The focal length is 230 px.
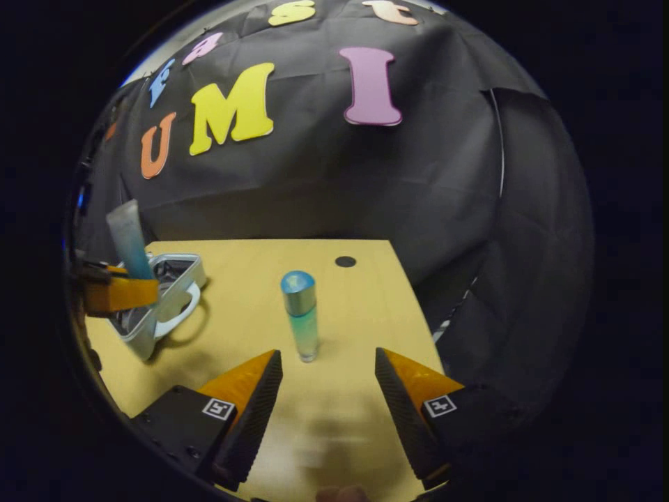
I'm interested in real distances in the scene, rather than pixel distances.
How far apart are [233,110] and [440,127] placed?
0.677 m

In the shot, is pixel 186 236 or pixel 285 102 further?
pixel 186 236

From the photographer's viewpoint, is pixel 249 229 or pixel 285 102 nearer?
pixel 285 102

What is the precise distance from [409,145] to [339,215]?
1.147ft

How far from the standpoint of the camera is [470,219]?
74.1cm

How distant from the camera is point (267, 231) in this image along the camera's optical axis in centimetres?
77.8

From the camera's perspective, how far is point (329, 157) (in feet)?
2.121

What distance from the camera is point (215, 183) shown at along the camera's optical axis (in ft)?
2.248

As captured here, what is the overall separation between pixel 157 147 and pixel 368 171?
2.640ft

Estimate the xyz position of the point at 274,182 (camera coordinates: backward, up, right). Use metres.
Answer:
(-0.687, 0.253, -0.188)

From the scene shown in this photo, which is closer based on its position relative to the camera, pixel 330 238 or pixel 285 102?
pixel 285 102

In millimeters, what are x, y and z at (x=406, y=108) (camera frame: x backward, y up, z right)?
(-560, 511, 228)

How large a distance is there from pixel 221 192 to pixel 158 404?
78.0cm

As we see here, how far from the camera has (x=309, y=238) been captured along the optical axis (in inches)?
31.09

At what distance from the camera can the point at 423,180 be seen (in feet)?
2.215

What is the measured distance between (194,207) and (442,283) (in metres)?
1.041

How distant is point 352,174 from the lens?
674mm

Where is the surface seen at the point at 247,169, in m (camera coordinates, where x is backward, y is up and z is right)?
(-0.664, 0.306, -0.274)

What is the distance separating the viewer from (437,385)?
87 millimetres

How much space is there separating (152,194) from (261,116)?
0.523 meters

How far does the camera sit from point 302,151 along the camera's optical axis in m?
0.639
